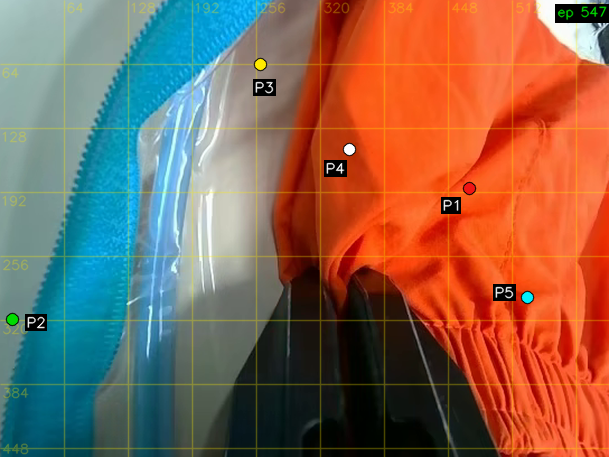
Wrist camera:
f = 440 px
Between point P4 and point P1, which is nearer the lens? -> Point P4
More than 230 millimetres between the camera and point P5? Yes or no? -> No
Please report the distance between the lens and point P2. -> 68 millimetres
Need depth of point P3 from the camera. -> 98 millimetres
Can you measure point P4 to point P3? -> 30 millimetres
